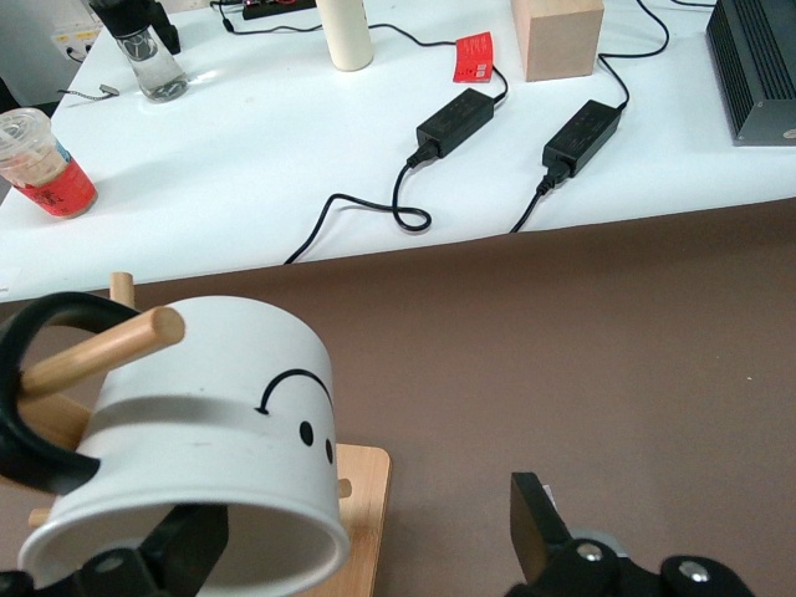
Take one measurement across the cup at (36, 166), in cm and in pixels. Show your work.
Physical size ≈ 7.5 cm
Opposite edges: (12, 183), (64, 149)
Apparent size = √((64 - 12)² + (183 - 149)²) = 62 px
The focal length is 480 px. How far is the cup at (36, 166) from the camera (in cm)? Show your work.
Distance = focal length · physical size / apparent size = 480 · 7.5 / 62 = 58.1 cm
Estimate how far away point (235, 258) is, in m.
0.583
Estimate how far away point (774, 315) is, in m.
0.445
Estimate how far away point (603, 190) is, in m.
0.565
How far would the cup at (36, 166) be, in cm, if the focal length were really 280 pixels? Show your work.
Distance = focal length · physical size / apparent size = 280 · 7.5 / 62 = 33.9 cm
